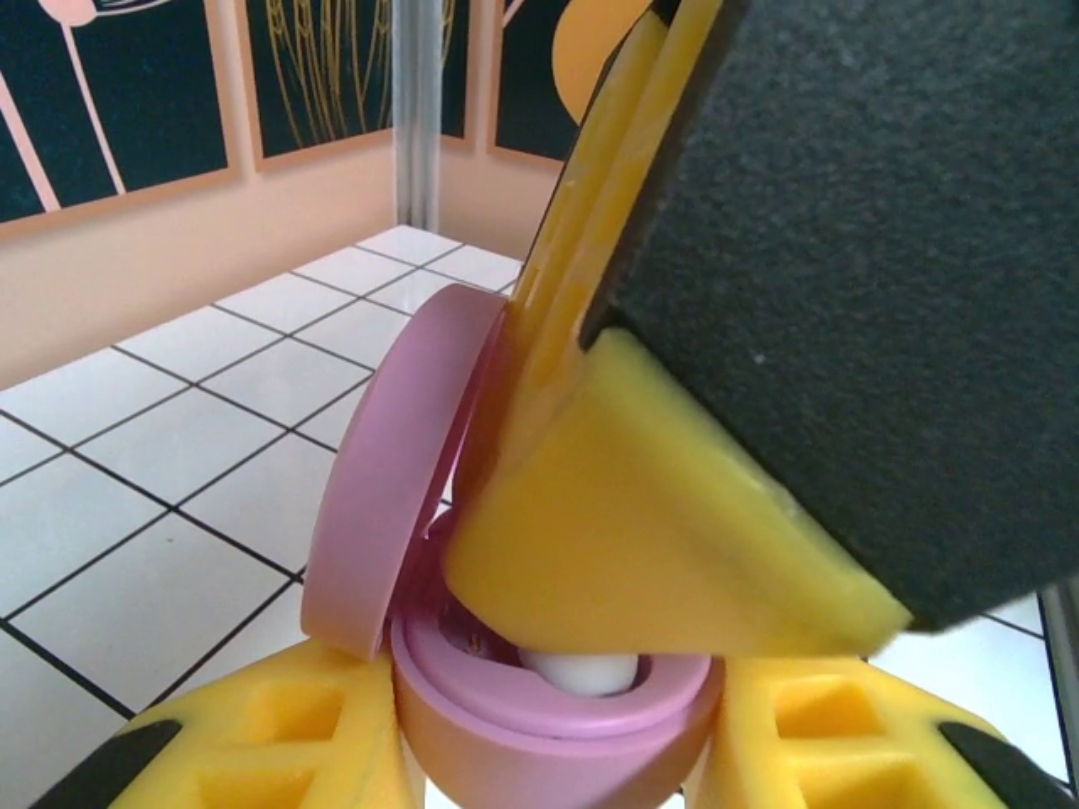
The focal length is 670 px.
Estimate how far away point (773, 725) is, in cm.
6.3
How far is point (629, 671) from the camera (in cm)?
6.5
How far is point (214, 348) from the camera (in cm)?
56.3
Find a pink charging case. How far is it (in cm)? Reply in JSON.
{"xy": [496, 733], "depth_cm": 6.3}
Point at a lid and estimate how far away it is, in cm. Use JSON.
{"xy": [407, 428], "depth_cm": 5.8}
